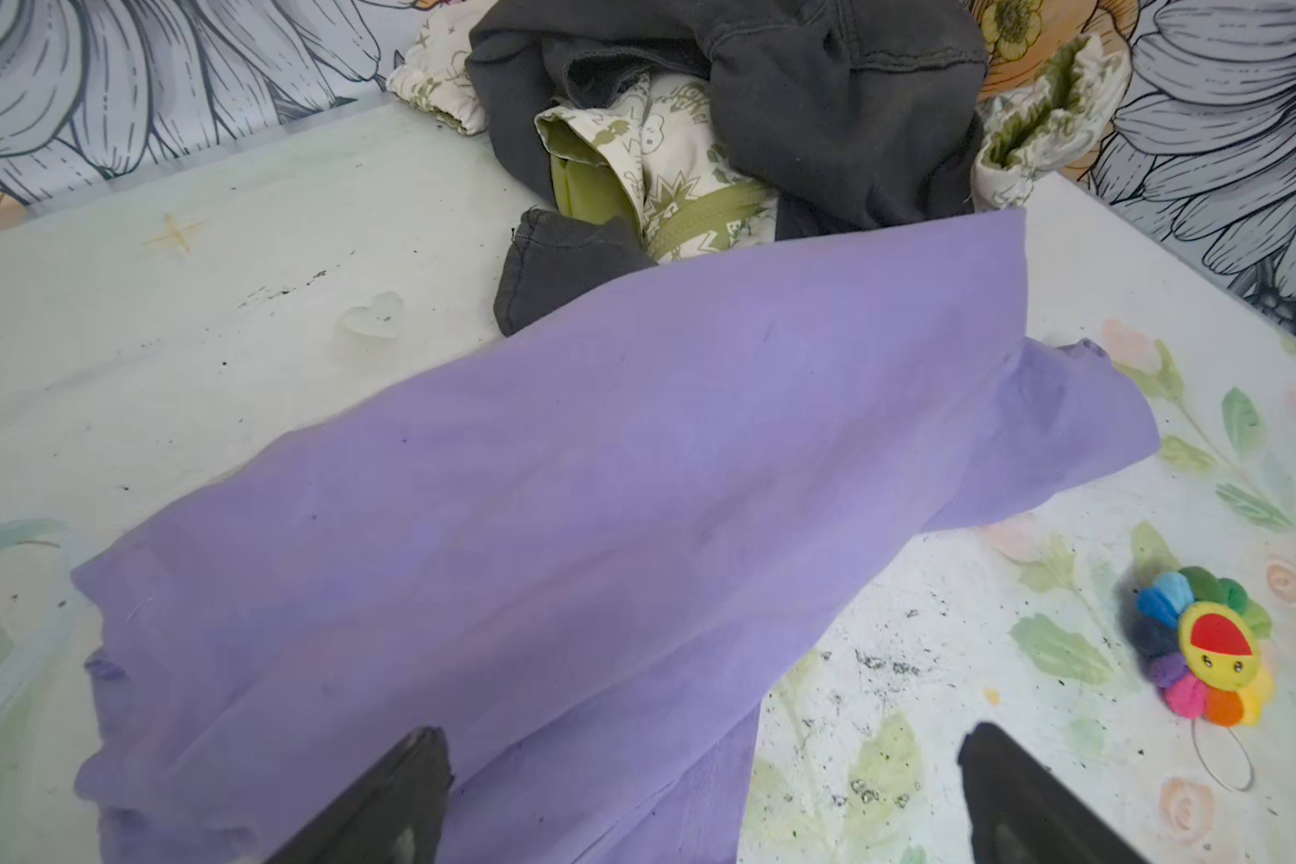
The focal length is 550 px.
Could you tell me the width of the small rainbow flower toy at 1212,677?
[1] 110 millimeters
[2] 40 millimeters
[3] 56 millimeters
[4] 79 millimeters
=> 3
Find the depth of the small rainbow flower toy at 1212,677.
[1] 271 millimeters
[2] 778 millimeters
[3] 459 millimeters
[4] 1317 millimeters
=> 1
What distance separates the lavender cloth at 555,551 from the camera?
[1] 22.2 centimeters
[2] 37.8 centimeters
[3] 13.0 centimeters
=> 1
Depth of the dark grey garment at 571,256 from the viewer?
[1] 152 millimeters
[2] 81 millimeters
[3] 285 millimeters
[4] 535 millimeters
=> 3
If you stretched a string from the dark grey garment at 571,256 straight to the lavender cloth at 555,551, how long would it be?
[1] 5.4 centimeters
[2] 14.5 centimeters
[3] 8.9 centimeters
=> 2
